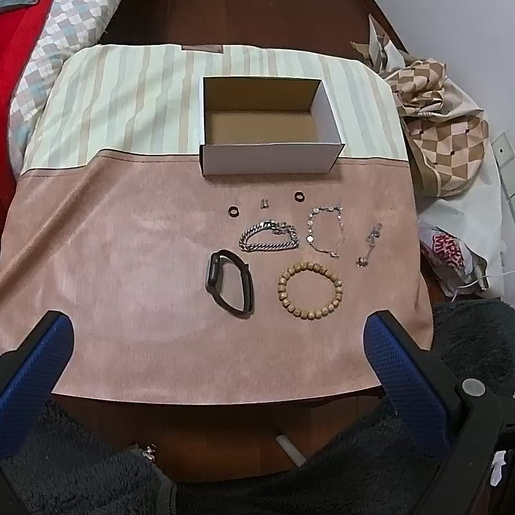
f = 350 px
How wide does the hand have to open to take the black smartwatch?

54 mm

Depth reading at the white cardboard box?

507 mm

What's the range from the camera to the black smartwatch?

402 mm

